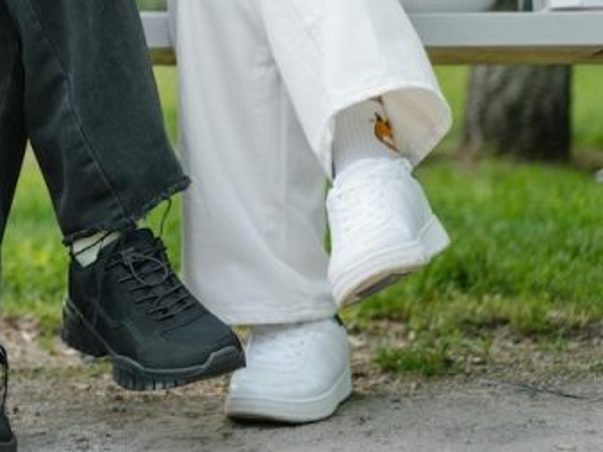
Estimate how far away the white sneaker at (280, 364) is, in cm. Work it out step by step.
Edges: (229, 381), (352, 381)
True size across the line of sight: about 18.5 cm
Size in the image = 352 - 229 = 123 px
Focal length: about 3840 px
Distance from the camera = focal length * true size / size in the image = 3840 * 18.5 / 123 = 577.6 cm
